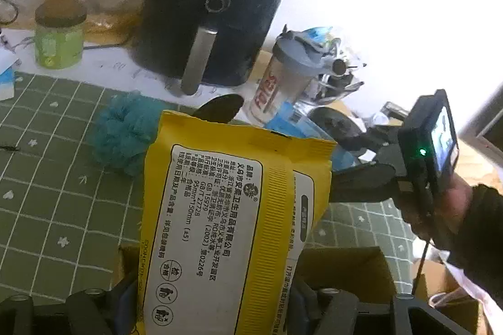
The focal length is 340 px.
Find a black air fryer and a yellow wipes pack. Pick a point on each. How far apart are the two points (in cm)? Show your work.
Black air fryer: at (211, 2), depth ≈ 49.6 cm
Yellow wipes pack: at (234, 199), depth ≈ 11.5 cm
Difference across the image ≈ 32.6 cm
Depth difference = 49.6 − 11.5 = 38.1 cm
Straight-line distance = √(difference across the image² + depth difference²) = √(32.6² + 38.1²) = 50.1 cm
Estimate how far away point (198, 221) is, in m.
0.113
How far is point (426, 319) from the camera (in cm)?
7.5
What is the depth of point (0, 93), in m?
0.473
